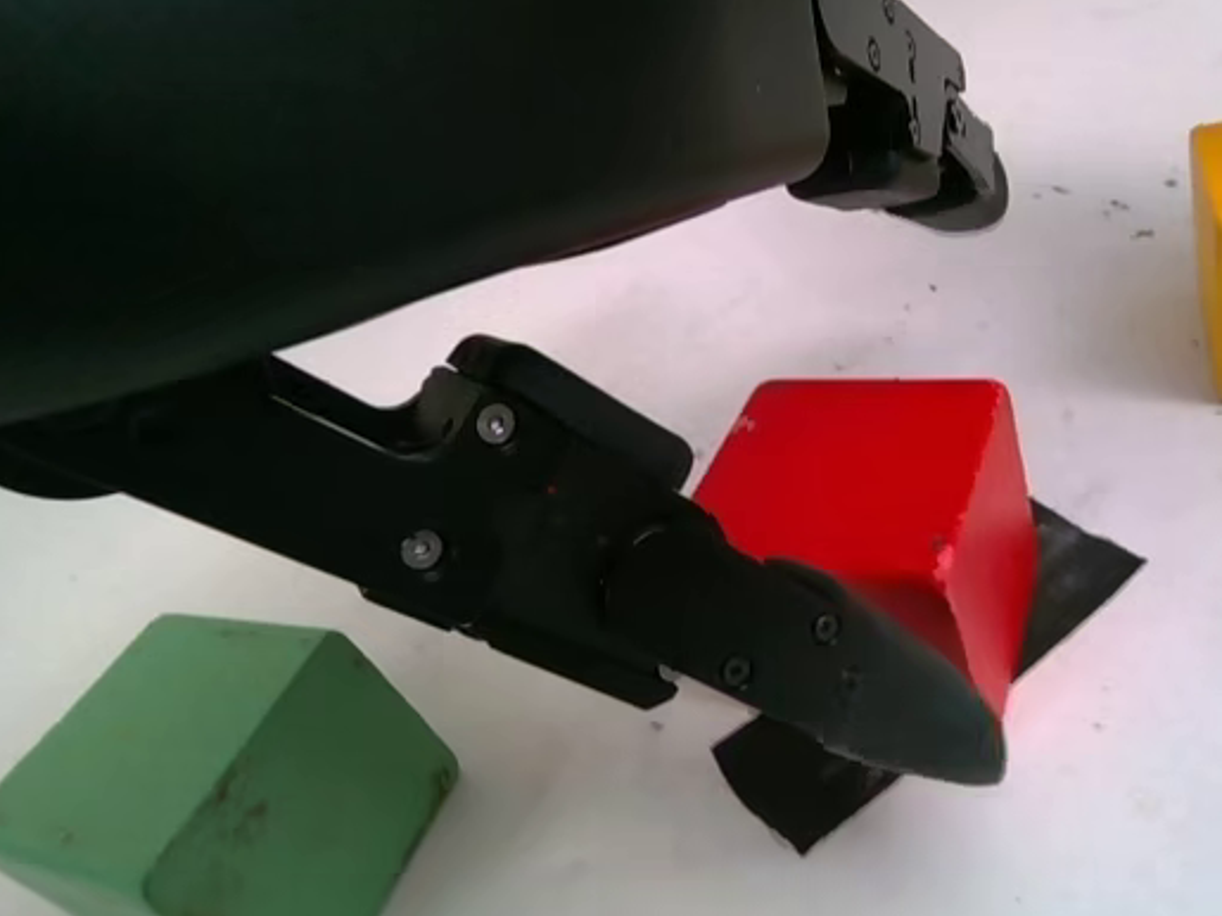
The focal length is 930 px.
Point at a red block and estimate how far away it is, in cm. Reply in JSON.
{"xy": [924, 492], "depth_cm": 13.6}
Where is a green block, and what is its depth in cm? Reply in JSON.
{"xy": [238, 793], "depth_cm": 13.5}
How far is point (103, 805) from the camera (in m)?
0.134
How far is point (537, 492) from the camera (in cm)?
8.5
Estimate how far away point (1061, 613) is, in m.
0.174
